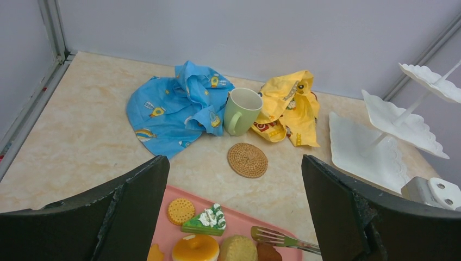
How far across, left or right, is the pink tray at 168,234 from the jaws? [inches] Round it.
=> left 4
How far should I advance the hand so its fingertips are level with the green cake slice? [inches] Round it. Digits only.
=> 2
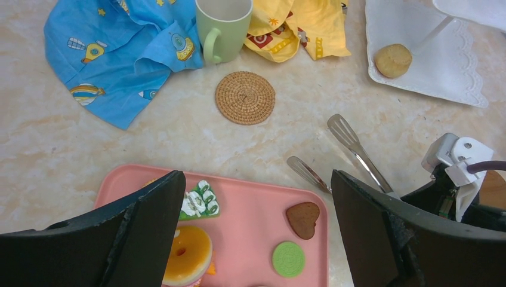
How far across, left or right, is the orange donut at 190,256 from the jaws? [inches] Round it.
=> left 3
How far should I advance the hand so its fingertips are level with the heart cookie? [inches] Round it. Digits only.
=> 3
